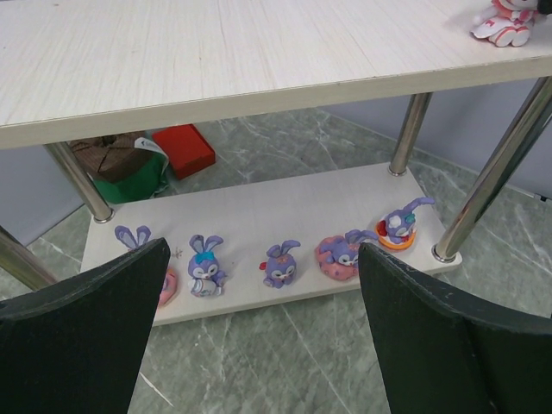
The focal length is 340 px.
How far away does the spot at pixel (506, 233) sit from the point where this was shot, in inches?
21.1 inches.
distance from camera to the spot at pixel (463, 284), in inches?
19.1 inches.
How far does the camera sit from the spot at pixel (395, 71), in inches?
8.0 inches.
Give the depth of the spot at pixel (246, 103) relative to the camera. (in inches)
7.8 inches.
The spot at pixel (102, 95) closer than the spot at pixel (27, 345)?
Nope.
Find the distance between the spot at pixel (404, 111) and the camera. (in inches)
26.6 inches.
